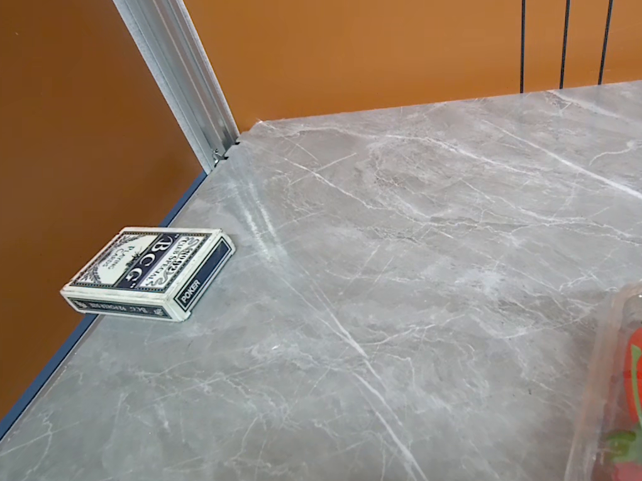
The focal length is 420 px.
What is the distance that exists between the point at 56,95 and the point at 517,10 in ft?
1.252

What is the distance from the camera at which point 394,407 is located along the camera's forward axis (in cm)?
19.1

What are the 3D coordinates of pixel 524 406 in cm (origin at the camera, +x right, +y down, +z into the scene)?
(9.0, 6.9, 16.8)

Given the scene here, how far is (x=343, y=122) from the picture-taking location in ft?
1.470

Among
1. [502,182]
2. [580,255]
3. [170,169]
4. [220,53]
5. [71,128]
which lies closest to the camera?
[580,255]

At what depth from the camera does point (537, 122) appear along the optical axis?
1.124 ft

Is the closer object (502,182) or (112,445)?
(112,445)

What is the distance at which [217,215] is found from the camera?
1.235 feet

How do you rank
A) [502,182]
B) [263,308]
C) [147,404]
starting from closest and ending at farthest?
1. [147,404]
2. [263,308]
3. [502,182]

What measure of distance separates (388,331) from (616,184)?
18.5 cm

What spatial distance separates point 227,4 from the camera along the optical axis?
1.562ft

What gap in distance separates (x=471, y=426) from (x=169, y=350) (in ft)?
0.598

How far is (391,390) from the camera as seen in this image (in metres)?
0.198

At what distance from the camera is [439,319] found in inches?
8.67

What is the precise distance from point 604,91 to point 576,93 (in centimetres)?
2.3

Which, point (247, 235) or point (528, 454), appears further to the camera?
point (247, 235)

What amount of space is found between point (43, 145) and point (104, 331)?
0.452ft

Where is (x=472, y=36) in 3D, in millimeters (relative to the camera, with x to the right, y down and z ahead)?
(149, -185, 408)

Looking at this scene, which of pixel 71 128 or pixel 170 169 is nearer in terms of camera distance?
pixel 71 128

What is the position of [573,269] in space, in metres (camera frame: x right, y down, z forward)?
(0.143, 0.014, 0.216)

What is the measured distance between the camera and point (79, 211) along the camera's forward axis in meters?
0.369

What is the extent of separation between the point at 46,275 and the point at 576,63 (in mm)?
470

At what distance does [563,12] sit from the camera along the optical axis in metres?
0.369
